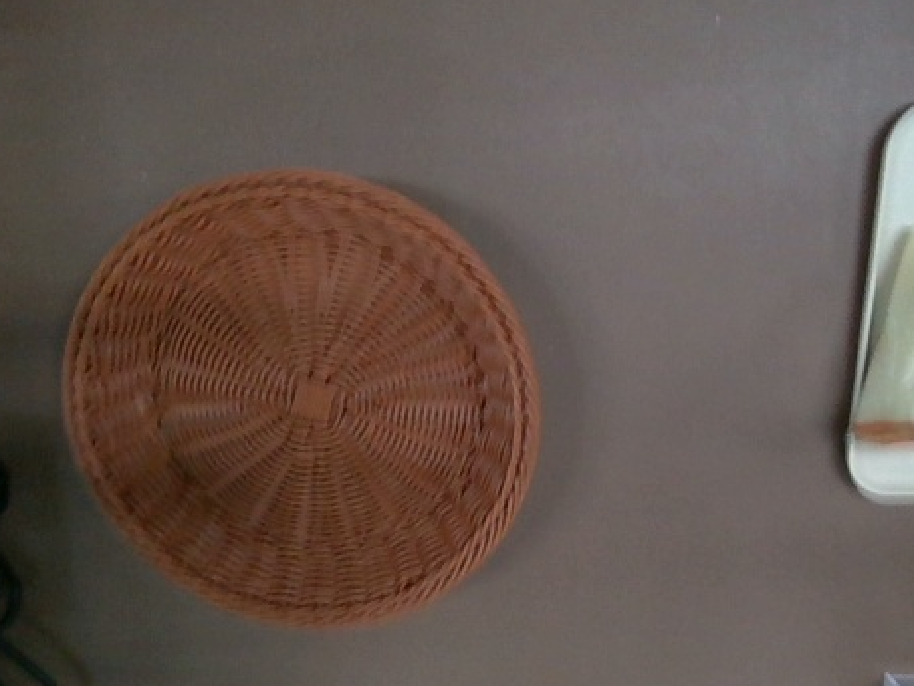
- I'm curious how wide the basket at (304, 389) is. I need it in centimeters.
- 29.0 cm
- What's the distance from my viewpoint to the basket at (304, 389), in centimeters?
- 51.4 cm
